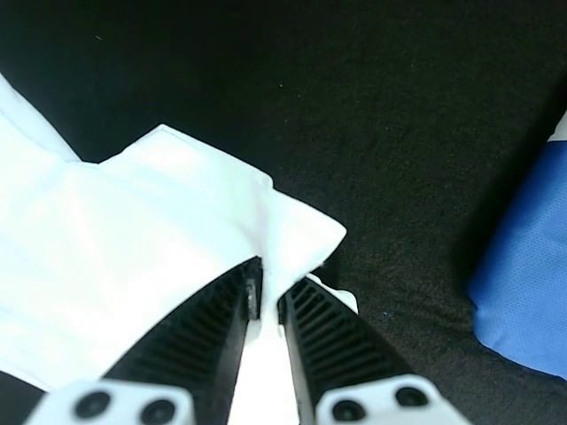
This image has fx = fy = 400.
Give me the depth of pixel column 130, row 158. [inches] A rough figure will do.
About 6 inches from the camera.
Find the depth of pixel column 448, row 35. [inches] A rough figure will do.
Pixel column 448, row 35 sits about 7 inches away.
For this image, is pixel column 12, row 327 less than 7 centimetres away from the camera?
no
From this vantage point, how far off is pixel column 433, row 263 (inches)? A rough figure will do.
About 8 inches.
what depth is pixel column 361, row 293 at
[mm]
The depth is 206 millimetres.
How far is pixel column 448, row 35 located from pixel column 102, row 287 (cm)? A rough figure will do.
approx 18 centimetres
